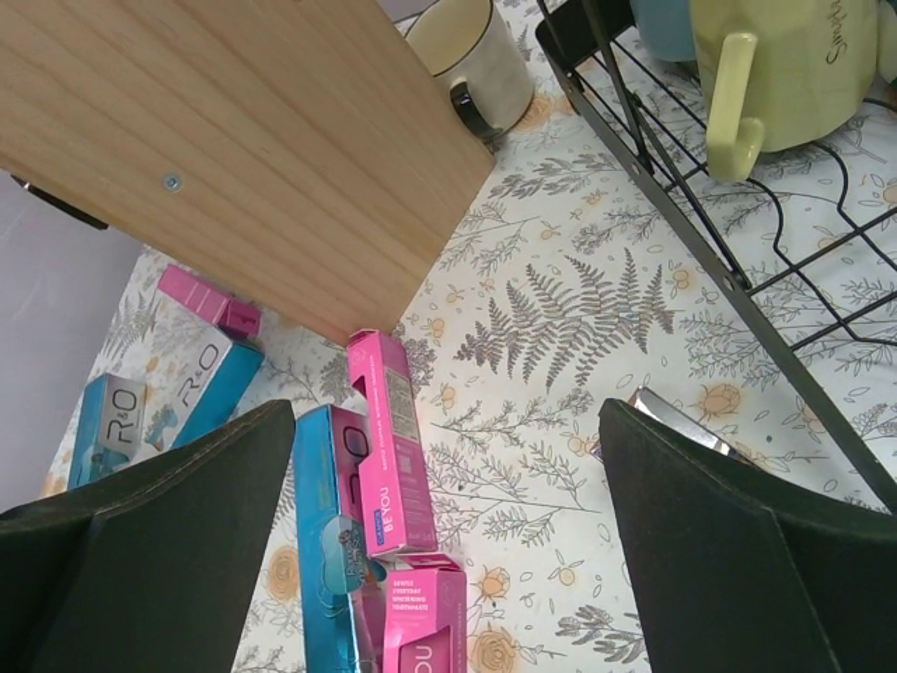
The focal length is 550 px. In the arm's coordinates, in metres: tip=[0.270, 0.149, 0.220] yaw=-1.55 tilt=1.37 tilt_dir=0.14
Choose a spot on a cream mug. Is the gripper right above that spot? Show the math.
Cream mug: at (463, 41)
Where the gripper would land: (643, 517)
Gap right in the picture ≈ -0.058 m
Gap up in the picture ≈ 0.342 m
Picture right, in the arm's axes = (cos(yaw), sin(yaw)) = (cos(-1.55), sin(-1.55)) = (0.021, -1.000)
Picture up, in the arm's axes = (-sin(yaw), cos(yaw)) = (1.000, 0.021)
Move = gap right × picture right + gap up × picture up = -0.058 × (0.021, -1.000) + 0.342 × (1.000, 0.021) = (0.341, 0.065) m
Goal = tip + move = (0.270, 0.149) + (0.341, 0.065) = (0.611, 0.214) m
Distance to move = √(0.341² + 0.065²) = 0.347 m
Lined up (within 0.02 m)? 0.347 ≥ 0.02, so no
